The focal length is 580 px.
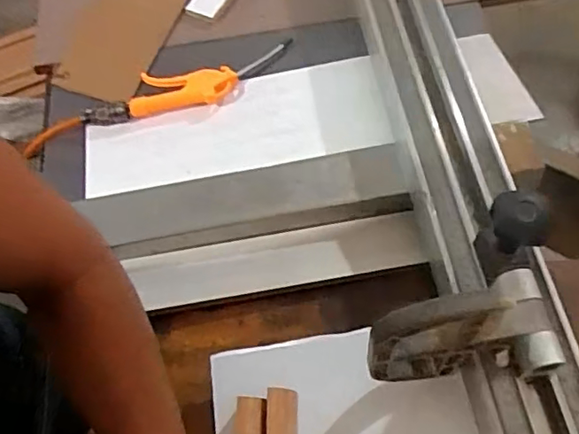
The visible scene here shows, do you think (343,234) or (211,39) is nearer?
(343,234)

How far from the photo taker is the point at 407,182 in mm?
628

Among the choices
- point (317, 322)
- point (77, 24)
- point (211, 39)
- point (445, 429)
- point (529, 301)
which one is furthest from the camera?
point (77, 24)

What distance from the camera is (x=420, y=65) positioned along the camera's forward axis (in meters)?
0.63

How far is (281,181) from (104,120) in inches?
9.90

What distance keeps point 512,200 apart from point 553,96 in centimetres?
151.5

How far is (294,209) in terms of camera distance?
63.8 centimetres

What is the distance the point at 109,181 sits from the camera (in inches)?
28.52

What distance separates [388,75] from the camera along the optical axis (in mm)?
733

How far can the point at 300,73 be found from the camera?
0.76 meters

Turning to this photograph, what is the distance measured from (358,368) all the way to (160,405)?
8.29 inches

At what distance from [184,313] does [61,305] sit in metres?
0.24

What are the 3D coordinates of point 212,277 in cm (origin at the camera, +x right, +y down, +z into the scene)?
(-8.4, 6.6, 62.8)

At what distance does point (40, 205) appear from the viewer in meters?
0.37

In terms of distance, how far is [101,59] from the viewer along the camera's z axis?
41.93 inches

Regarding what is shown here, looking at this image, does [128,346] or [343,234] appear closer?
[128,346]

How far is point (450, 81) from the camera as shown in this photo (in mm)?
617

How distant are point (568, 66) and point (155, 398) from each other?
1.76 m

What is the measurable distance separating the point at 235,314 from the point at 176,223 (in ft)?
0.38

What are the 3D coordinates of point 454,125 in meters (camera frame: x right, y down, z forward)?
(0.172, -0.095, 0.605)

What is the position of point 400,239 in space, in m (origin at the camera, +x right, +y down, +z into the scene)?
(0.122, 0.025, 0.638)

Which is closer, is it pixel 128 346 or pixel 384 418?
pixel 128 346

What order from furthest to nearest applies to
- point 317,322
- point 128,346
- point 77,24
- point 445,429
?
point 77,24 > point 317,322 > point 445,429 > point 128,346
